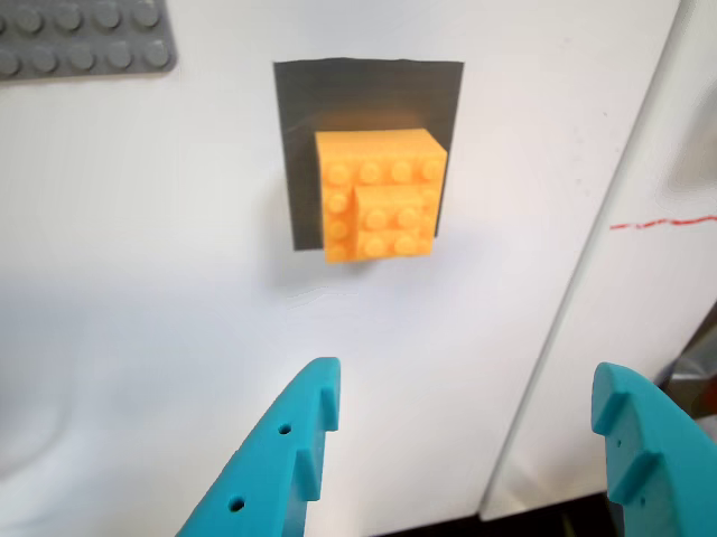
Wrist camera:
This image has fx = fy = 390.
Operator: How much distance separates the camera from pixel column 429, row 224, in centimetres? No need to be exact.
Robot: Approximately 11 centimetres.
